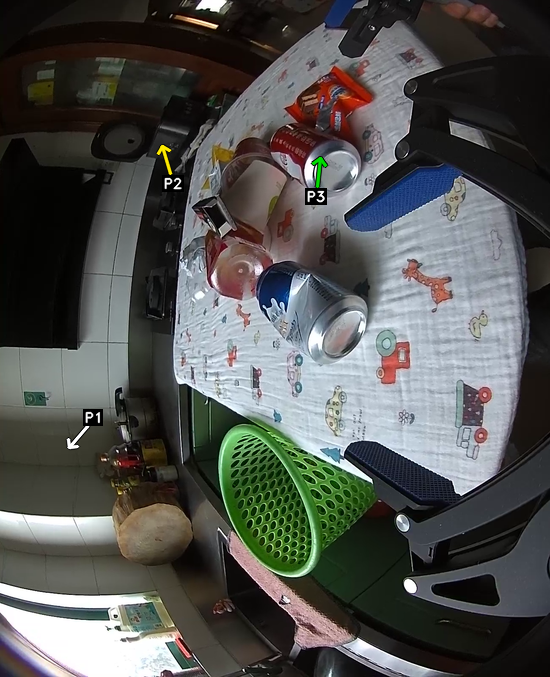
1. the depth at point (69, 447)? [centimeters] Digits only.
93.1
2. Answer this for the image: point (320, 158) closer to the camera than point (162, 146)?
Yep
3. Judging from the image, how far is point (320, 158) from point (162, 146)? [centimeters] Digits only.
107.0
